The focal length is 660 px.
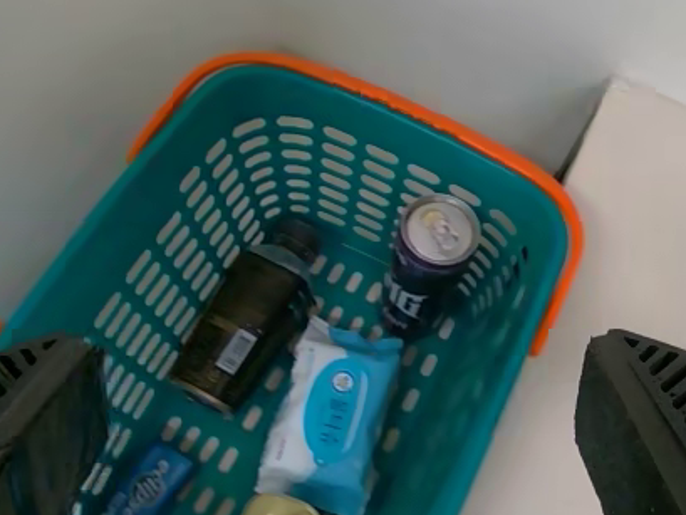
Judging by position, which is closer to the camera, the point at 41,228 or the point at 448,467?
the point at 448,467

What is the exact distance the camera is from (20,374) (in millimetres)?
102

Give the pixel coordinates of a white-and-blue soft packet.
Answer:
[329, 418]

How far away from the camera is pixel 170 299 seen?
0.49 meters

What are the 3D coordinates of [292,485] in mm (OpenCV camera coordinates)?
(-37, 169, 478)

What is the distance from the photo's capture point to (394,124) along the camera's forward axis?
1.489 feet

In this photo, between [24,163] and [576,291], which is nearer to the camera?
[576,291]

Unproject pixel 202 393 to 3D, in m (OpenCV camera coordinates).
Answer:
(-0.103, 0.100, 0.485)

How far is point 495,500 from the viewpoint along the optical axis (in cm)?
38.3

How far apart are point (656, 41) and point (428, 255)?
23.7cm

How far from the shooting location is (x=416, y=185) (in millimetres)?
495

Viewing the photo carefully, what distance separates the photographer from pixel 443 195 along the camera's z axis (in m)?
0.46

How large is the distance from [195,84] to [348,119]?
10.7cm

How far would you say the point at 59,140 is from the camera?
0.50 m

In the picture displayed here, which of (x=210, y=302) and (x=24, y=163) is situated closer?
(x=24, y=163)

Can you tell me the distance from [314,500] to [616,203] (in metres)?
0.31

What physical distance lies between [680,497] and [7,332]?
1.152 feet

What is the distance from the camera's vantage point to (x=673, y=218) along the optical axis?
1.529ft
